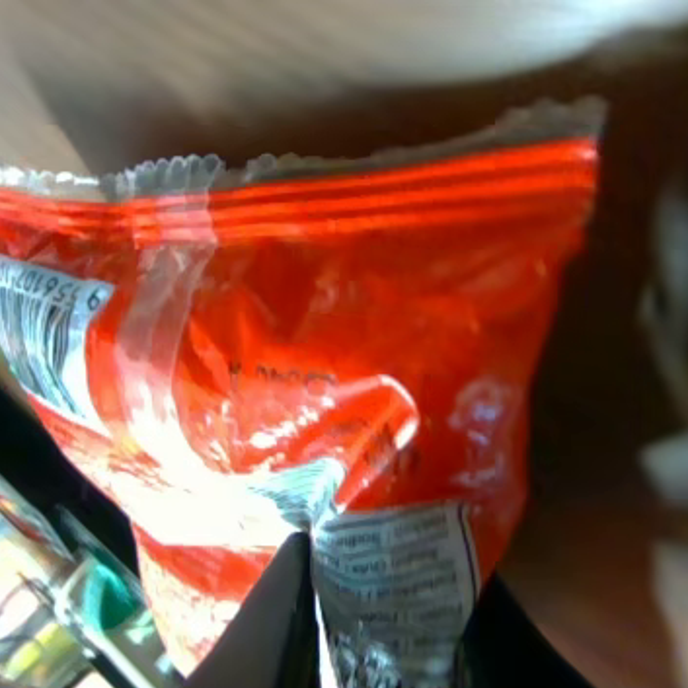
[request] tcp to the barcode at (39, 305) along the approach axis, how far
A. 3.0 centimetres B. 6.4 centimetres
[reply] A
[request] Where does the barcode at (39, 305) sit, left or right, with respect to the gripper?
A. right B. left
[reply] B
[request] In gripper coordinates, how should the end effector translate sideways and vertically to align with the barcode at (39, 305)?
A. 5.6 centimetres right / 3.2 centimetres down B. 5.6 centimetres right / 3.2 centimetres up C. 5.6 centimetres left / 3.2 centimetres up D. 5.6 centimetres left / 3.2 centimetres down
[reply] C
